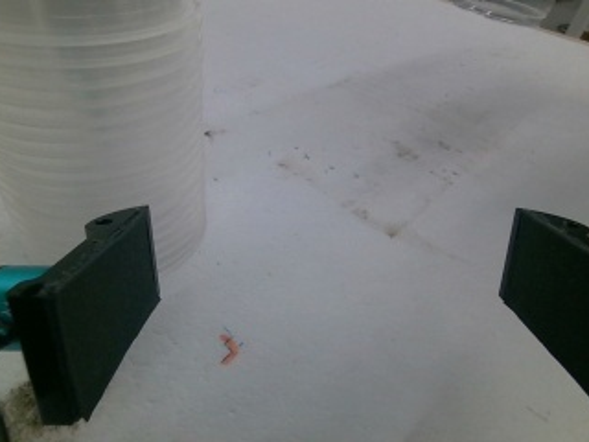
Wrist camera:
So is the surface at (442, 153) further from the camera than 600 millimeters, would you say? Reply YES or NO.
NO.
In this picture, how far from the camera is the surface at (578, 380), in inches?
Approximately 3.0 inches.
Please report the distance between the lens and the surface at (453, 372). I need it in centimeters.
Approximately 13.5 centimeters.
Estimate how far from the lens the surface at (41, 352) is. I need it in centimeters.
Approximately 6.2 centimeters.
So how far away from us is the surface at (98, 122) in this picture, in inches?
Approximately 4.2 inches.
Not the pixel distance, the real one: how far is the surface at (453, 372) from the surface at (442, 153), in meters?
Approximately 0.151 meters.
